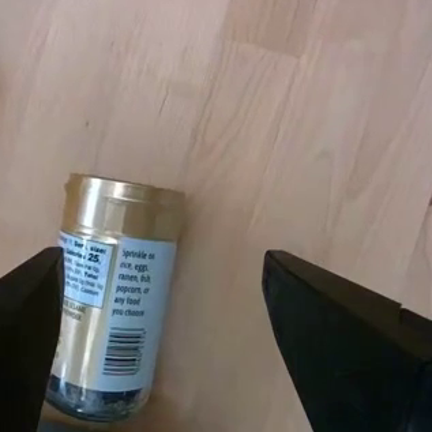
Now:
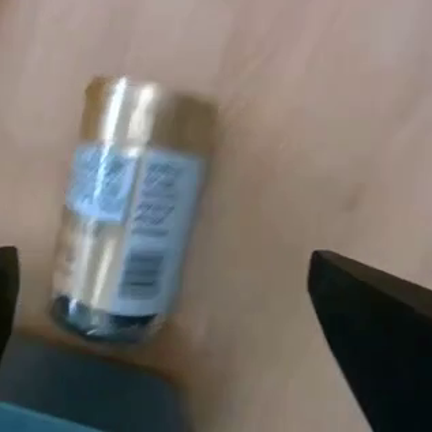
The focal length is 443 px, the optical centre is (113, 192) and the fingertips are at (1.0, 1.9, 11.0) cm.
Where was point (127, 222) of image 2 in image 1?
[106, 305]
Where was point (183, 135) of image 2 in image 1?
[153, 224]
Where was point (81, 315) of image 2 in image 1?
[70, 394]
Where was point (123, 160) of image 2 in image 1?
[100, 248]
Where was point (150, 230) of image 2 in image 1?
[128, 311]
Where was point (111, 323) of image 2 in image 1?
[98, 400]
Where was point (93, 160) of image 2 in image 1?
[74, 248]
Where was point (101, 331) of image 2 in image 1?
[90, 408]
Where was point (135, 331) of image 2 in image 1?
[122, 406]
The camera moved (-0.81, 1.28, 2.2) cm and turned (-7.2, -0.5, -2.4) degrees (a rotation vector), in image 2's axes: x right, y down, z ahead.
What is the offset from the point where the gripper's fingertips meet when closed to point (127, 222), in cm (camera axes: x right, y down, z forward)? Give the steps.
Match in image 1: (106, 305)
Lens distortion: small
With the camera's turn undone = (106, 305) rotated by (7.2, 0.5, 2.4) degrees = (107, 247)
Disparity in y = 247 − 222 = 25 px
Pixels from centre = 247 − 192 = 55 px
Depth = (focal length × move down − pixels from centre × move ahead) / disparity = (443 × 1.28 − 55 × 2.2) / 25 = (567.04 − 121) / 25 = 446.04 / 25 = 17.8 cm
Right of the camera = (x − centre x) × depth / focal length = (127 − 113) × 17.8 / 443 = 0.6 cm
Down from the camera = (y − centre y) × depth / focal length = (222 − 192) × 17.8 / 443 = 1.2 cm
From the fingertips = (right, down, depth) − fingertips = (0.6, 1.2, 17.8) − (1.0, 1.9, 11.0) = (-0.4, -0.7, 6.8) cm
If I closed now, would that point be between the fingertips? no
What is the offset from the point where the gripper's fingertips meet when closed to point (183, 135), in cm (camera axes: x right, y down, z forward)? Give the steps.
Match in image 1: (153, 224)
Lens distortion: small
With the camera's turn undone = (153, 224) rotated by (7.2, 0.5, 2.4) degrees = (157, 170)
Disparity in y = 170 − 135 = 35 px
Pixels from centre = 170 − 192 = -22 px
Depth = (focal length × move down − pixels from centre × move ahead) / disparity = (443 × 1.28 − (-22) × 2.2) / 35 = (567.04 − (-48.4)) / 35 = 615.44 / 35 = 17.6 cm
Right of the camera = (x − centre x) × depth / focal length = (183 − 113) × 17.6 / 443 = 2.8 cm
Down from the camera = (y − centre y) × depth / focal length = (135 − 192) × 17.6 / 443 = -2.3 cm
From the fingertips = (right, down, depth) − fingertips = (2.8, -2.3, 17.6) − (1.0, 1.9, 11.0) = (1.8, -4.2, 6.6) cm
If I closed now, would that point be between the fingertips? no
